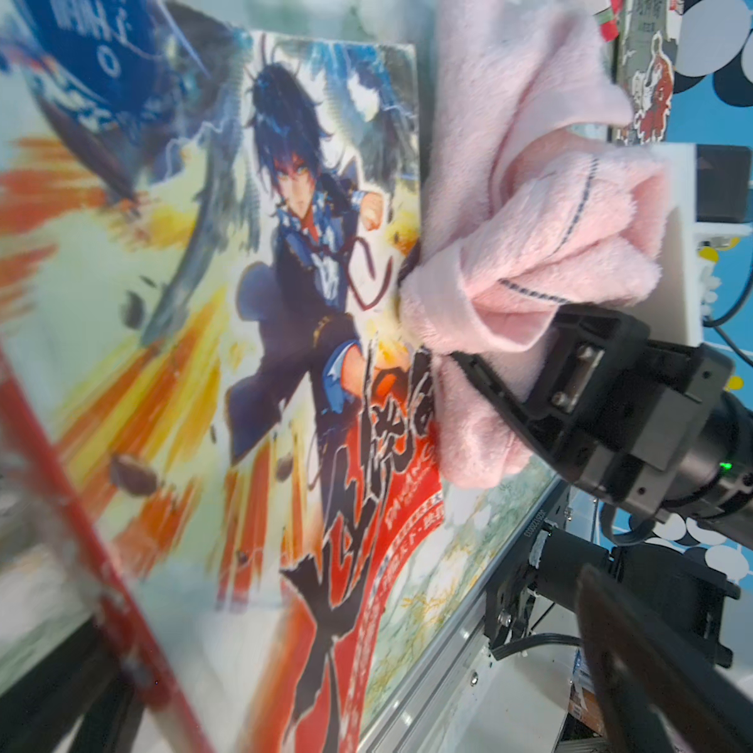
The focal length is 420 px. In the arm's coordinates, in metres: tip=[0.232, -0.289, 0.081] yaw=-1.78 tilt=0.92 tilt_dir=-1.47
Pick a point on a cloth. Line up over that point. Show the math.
Cloth: pixel (536, 227)
Going straight down, the gripper lands at: (253, 524)
Gap right in the image ≈ 0.092 m
Gap up in the image ≈ 0.078 m
Image right, in the arm's axes = (cos(yaw), sin(yaw)) = (cos(-1.78), sin(-1.78)) = (-0.208, -0.978)
Image up, in the arm's axes = (-sin(yaw), cos(yaw)) = (0.978, -0.208)
Move = gap right × image right + gap up × image up = 0.092 × (-0.208, -0.978) + 0.078 × (0.978, -0.208) = (0.057, -0.106) m
New position = tip + move = (0.232, -0.289) + (0.057, -0.106) = (0.289, -0.395) m
Length of the move = √(0.057² + (-0.106)²) = 0.120 m
Lined up before moving (within 0.02 m)? 0.120 ≥ 0.02, so no
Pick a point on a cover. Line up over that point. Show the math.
Cover: pixel (295, 325)
Going straight down, the gripper lands at: (253, 524)
Gap right in the image ≈ 0.018 m
Gap up in the image ≈ 0.051 m
Image right, in the arm's axes = (cos(yaw), sin(yaw)) = (cos(-1.78), sin(-1.78)) = (-0.208, -0.978)
Image up, in the arm's axes = (-sin(yaw), cos(yaw)) = (0.978, -0.208)
Move = gap right × image right + gap up × image up = 0.018 × (-0.208, -0.978) + 0.051 × (0.978, -0.208) = (0.046, -0.028) m
New position = tip + move = (0.232, -0.289) + (0.046, -0.028) = (0.278, -0.317) m
Length of the move = √(0.046² + (-0.028)²) = 0.054 m
Lined up before moving (within 0.02 m)? 0.054 ≥ 0.02, so no
